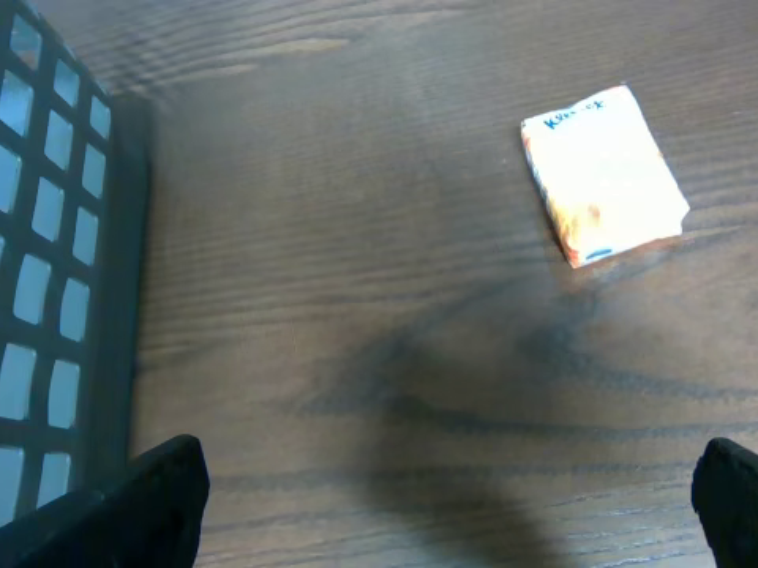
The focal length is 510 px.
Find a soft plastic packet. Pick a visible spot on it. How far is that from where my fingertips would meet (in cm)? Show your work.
Where the fingertips would meet: pixel (440, 466), depth ≈ 9.5 cm
Soft plastic packet: pixel (619, 207), depth ≈ 22.4 cm
Forward = object depth - fingertip depth = 22.4 - 9.5 = 12.9 cm
Right of the fingertips ≈ 7.7 cm
Down from the fingertips ≈ -6.8 cm
Total distance = √(forward² + right² + down²) = √(12.9² + 7.7² + (-6.8)²) = 16.5 cm
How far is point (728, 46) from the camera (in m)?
0.271
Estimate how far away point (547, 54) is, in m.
0.288
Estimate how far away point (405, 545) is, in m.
0.212
